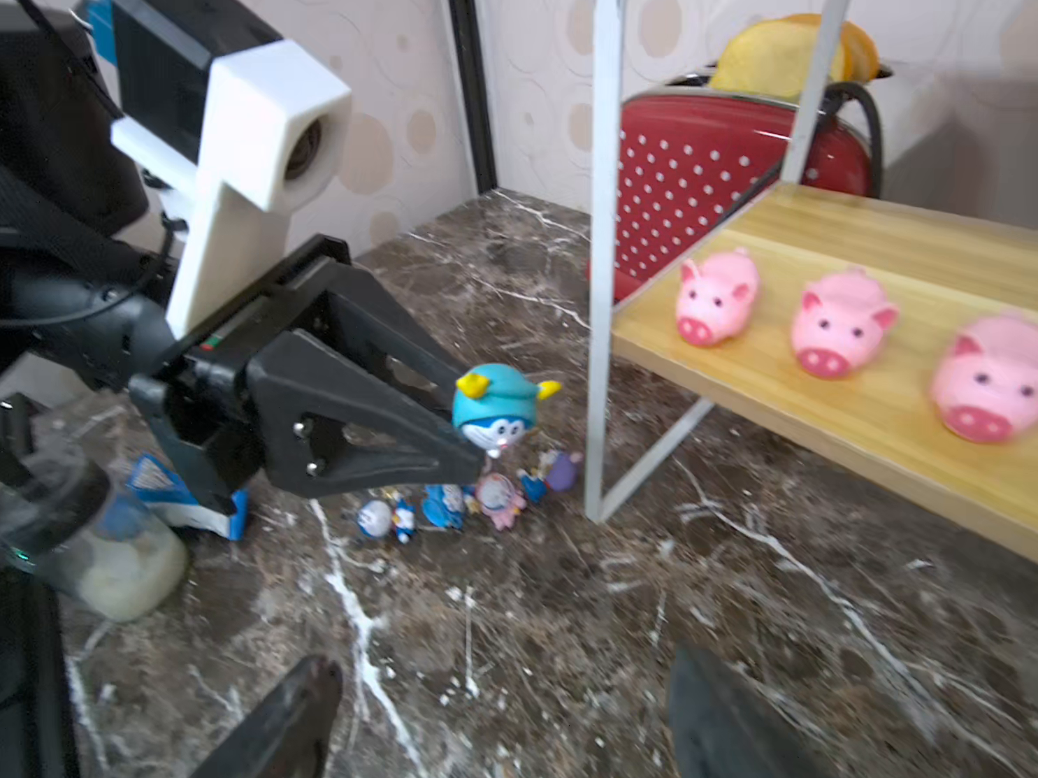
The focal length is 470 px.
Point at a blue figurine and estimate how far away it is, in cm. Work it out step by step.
Position in the image: (496, 398)
Opposite edges: (467, 372), (533, 427)
Span in pixels = sqrt((533 - 467)**2 + (427 - 372)**2) = 86 px
Actual span ~ 2.8 cm
Distance from the camera = focal length * actual span / span in pixels = 470 * 2.8 / 86 = 15.3 cm
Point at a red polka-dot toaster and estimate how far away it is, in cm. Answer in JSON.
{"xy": [701, 138], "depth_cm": 36.7}
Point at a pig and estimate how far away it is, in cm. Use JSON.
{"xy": [846, 319], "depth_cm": 18.0}
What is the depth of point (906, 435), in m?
0.17
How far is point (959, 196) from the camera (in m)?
0.43
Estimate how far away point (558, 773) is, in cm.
24.6
